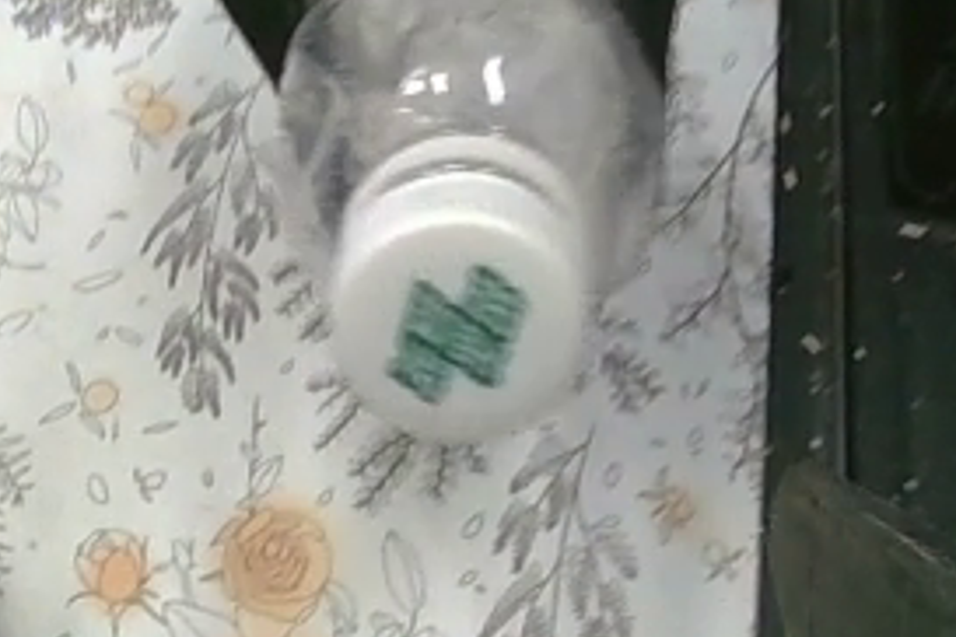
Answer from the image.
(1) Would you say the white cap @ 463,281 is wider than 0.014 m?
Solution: yep
